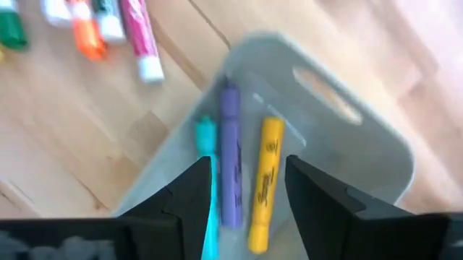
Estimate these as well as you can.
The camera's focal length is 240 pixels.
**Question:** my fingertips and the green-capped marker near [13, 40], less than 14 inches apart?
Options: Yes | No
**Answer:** Yes

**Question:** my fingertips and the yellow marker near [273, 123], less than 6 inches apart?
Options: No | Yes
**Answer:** Yes

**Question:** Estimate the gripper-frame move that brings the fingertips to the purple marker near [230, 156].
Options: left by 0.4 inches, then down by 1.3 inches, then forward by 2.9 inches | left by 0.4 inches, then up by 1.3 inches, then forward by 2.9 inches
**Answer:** left by 0.4 inches, then down by 1.3 inches, then forward by 2.9 inches

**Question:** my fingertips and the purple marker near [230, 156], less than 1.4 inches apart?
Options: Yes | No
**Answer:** No

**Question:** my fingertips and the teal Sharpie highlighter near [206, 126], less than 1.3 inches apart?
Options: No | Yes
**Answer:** No

